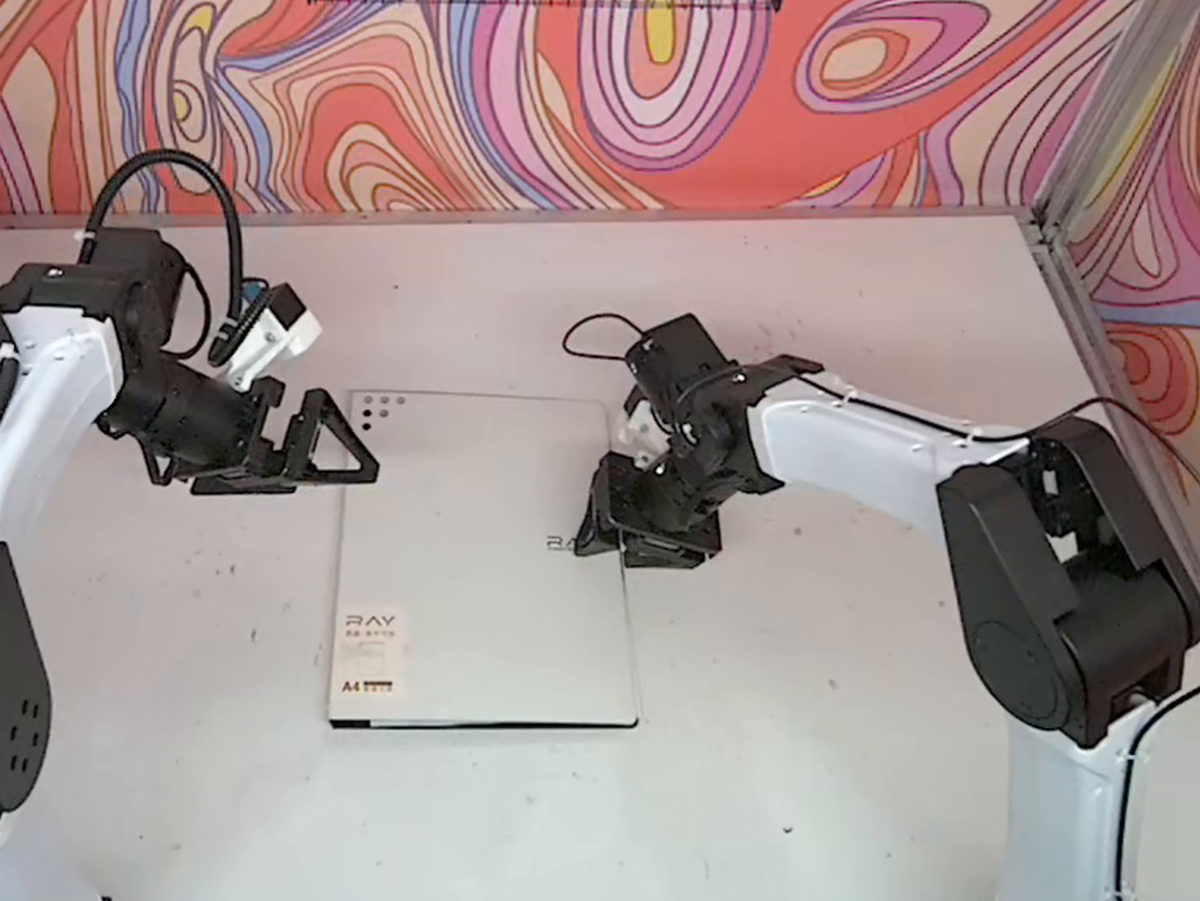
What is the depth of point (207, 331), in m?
0.784
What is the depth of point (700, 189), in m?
1.263
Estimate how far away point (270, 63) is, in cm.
113.5
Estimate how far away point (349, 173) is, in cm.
123.9
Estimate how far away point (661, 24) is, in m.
1.121
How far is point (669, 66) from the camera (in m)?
1.152
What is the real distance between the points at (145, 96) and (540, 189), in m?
0.428
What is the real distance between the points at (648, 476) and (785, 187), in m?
0.523
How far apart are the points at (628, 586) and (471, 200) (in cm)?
49.2
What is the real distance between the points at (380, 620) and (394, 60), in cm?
54.1
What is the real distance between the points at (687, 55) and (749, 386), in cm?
50.5
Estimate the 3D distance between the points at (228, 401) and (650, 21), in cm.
59.6
